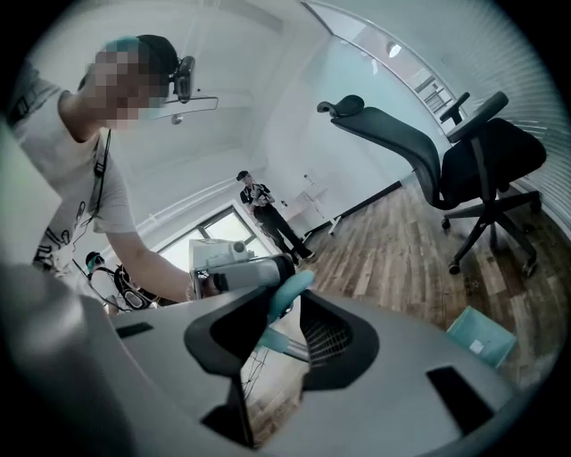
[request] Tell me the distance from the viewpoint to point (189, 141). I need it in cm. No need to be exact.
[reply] About 224 centimeters.
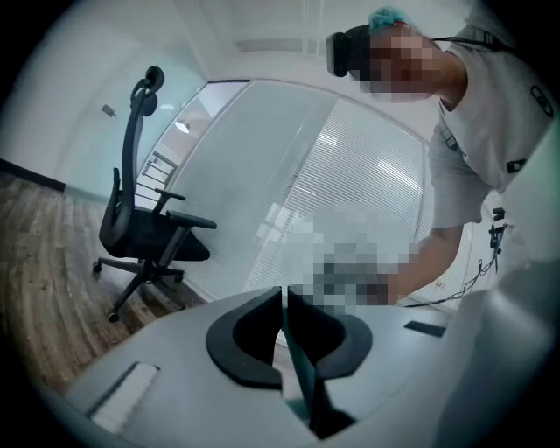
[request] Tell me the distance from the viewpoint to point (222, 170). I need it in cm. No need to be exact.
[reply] About 104 centimeters.
